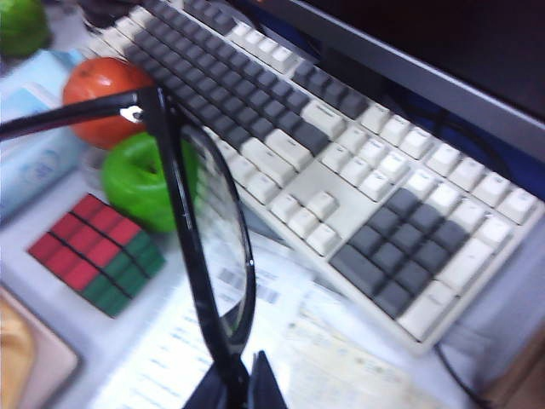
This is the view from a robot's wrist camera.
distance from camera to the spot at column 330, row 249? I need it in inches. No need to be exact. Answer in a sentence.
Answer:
Measured from the camera, the spot at column 330, row 249 is 11 in away.
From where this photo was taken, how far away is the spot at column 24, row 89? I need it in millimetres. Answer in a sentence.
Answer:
The spot at column 24, row 89 has a depth from the camera of 373 mm.
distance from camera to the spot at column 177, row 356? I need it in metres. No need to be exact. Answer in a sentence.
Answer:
Seen from the camera, the spot at column 177, row 356 lies at a depth of 0.27 m.
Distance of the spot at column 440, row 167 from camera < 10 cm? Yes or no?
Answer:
No
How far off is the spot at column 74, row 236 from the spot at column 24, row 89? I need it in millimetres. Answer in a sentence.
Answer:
The spot at column 24, row 89 and the spot at column 74, row 236 sit about 200 mm from each other.
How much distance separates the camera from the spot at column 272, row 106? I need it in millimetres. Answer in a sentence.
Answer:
Seen from the camera, the spot at column 272, row 106 lies at a depth of 328 mm.
